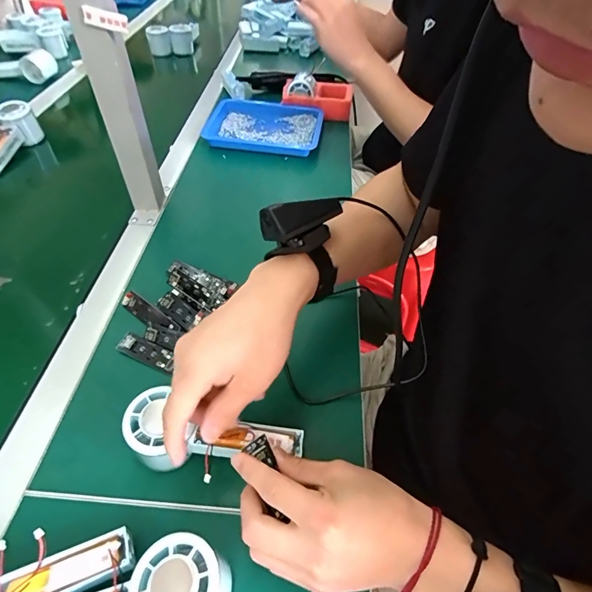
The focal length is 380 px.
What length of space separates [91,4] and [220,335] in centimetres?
37.6

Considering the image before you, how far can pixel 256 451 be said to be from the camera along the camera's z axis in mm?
297

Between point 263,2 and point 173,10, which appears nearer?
point 263,2

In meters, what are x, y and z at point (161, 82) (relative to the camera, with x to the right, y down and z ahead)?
(-0.375, -0.593, 1.055)

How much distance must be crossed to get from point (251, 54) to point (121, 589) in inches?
47.17

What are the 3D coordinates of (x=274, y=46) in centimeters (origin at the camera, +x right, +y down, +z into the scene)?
(-6.0, -71.2, 108.3)

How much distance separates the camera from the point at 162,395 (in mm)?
328

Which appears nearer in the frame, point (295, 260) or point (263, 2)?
point (295, 260)

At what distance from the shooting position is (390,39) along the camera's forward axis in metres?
0.878

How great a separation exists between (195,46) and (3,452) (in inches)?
45.43

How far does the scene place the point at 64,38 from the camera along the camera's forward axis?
102.6 centimetres

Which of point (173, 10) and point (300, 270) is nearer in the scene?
point (300, 270)

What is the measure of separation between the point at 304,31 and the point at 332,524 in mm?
1214

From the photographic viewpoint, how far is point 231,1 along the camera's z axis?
6.497ft

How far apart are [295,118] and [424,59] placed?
28.3 centimetres

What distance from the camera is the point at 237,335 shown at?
0.278 metres

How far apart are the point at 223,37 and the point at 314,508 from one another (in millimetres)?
2419

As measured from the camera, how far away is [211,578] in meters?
0.247

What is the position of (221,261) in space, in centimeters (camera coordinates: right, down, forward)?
(-12.3, -5.7, 62.7)

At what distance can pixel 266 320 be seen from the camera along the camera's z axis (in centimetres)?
28.3

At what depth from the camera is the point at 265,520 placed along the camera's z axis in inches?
10.34

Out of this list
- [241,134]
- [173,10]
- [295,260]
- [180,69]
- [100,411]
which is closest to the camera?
[295,260]

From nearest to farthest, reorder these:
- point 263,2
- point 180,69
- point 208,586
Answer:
point 208,586 → point 180,69 → point 263,2
